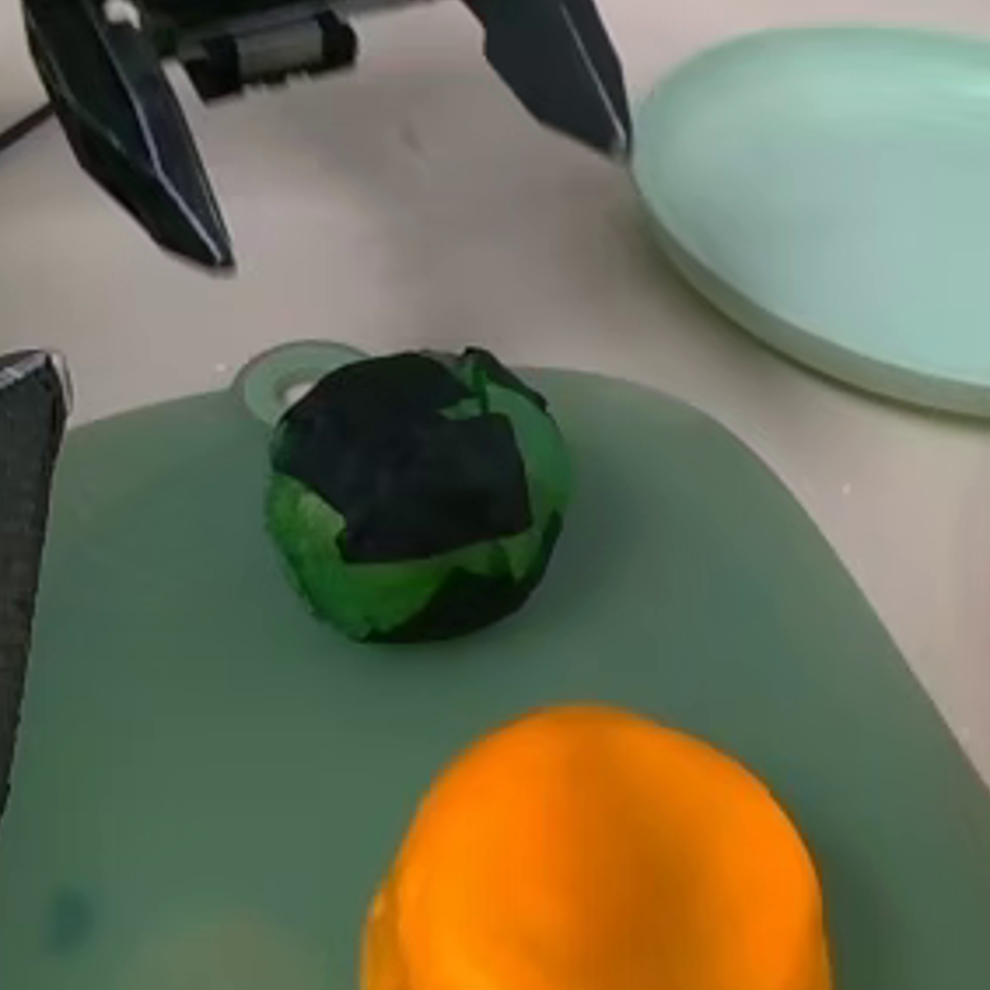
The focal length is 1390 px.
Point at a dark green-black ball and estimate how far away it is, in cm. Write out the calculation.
Pixel: (418, 491)
Edge pixels: (266, 505), (567, 490)
Span in the image = √((567 - 266)² + (505 - 490)²) = 301 px
Real span ≈ 6.0 cm
Depth = focal length × real span / span in the image = 1390 × 6.0 / 301 = 27.7 cm
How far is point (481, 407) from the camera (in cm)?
27.6
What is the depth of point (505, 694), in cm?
27.8
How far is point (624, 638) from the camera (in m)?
0.291
